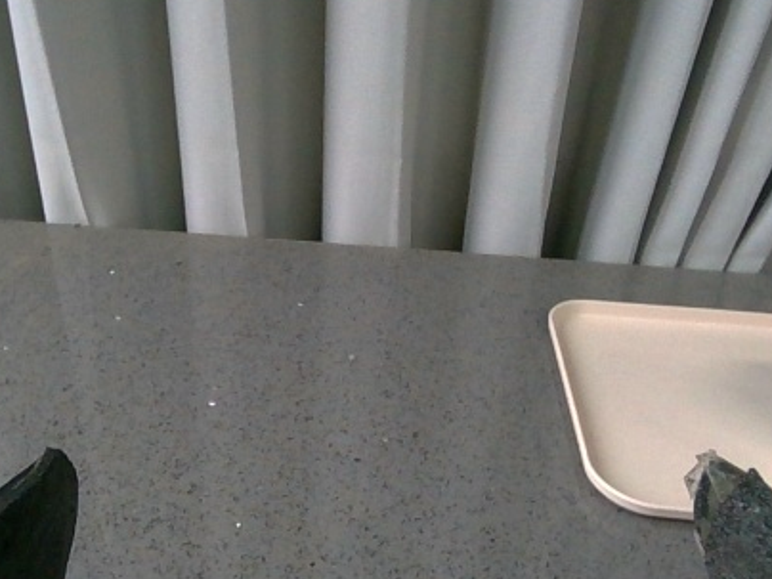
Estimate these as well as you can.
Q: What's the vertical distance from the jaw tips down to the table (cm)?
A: The tips are 23.8 centimeters up.
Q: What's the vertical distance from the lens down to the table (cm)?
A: The camera is at 30.9 centimeters.
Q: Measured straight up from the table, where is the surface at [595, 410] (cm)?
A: Its height is 0.0 centimeters.
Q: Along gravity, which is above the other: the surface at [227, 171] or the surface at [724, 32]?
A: It's the surface at [724, 32].
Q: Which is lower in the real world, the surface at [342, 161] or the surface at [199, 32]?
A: The surface at [342, 161] is lower.
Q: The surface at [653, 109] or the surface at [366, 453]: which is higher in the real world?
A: It's the surface at [653, 109].
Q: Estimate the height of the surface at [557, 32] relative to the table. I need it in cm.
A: Its height is 19.5 centimeters.
